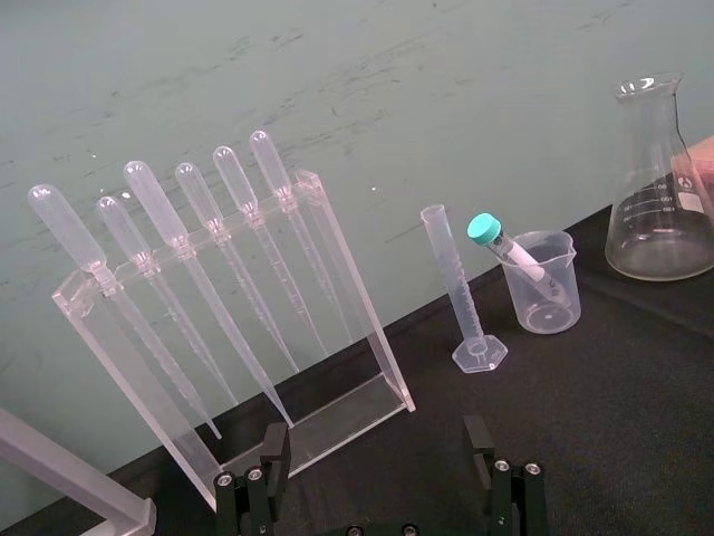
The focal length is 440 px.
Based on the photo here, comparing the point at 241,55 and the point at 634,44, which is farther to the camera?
the point at 634,44

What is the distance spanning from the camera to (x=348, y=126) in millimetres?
591

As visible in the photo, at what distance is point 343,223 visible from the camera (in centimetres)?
63.2

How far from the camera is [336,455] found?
30.5cm

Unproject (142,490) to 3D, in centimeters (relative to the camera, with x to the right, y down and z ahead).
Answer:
(-17.5, 17.8, 35.0)

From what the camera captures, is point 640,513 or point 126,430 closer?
point 640,513

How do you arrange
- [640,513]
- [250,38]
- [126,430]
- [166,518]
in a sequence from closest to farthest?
[640,513] → [166,518] → [250,38] → [126,430]

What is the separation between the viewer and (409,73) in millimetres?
593

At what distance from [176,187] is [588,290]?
0.47 meters

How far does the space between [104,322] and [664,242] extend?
1.237 ft

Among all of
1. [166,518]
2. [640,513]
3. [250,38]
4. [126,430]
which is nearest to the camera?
[640,513]

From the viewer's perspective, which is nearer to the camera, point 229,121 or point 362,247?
point 229,121

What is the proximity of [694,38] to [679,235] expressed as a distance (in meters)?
0.62

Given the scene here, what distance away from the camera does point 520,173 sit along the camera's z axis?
699 mm

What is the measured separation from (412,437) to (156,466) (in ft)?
0.75

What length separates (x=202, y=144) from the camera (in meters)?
0.54

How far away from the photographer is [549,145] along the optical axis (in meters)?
0.70

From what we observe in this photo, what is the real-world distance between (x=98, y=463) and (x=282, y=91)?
0.59m

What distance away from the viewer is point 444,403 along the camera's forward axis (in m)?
0.31

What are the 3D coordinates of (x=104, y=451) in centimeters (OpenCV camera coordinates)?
(-37.2, 26.6, 63.6)

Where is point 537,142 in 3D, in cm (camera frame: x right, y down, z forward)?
(27.6, -19.7, 68.9)

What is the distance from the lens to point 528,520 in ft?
0.39

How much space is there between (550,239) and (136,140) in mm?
469
